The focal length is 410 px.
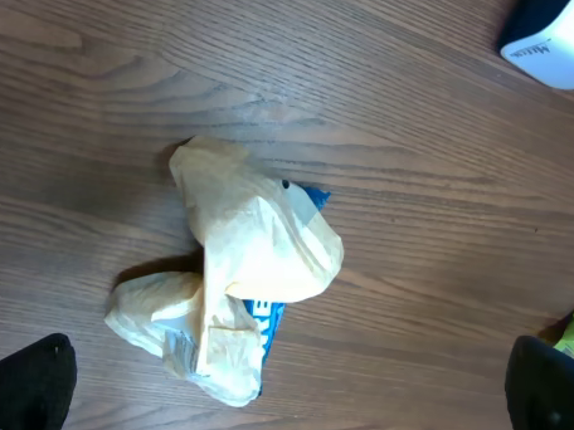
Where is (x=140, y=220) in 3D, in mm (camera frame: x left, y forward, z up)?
(114, 318, -4)

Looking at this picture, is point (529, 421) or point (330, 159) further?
point (330, 159)

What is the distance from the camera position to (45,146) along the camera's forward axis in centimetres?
28.7

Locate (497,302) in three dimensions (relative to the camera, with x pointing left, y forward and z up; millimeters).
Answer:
(-228, 442, -95)

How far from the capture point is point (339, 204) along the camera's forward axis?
36.0 centimetres

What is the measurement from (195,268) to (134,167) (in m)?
0.095

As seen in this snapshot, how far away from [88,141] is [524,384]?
0.298 meters

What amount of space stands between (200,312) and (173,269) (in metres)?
0.068

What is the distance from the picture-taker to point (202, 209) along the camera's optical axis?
26.9 cm

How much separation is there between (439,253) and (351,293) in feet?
0.320

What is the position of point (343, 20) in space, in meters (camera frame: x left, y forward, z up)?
(-0.044, 0.319, 0.153)

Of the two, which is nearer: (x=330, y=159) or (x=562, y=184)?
(x=330, y=159)

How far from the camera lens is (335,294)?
1.259 ft

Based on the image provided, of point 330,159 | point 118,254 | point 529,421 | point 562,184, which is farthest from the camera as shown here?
point 562,184

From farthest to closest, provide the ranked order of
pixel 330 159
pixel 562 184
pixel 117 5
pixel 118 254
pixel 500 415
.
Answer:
pixel 500 415, pixel 562 184, pixel 330 159, pixel 118 254, pixel 117 5

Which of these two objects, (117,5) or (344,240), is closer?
(117,5)

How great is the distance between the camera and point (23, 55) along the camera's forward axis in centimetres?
26.9

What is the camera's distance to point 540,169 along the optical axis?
0.410 meters

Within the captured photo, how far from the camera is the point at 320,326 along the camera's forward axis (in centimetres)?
38.8

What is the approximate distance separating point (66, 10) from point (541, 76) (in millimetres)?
390

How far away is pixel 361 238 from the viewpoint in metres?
0.375

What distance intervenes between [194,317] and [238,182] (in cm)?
9.8

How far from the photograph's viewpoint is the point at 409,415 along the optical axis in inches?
17.75
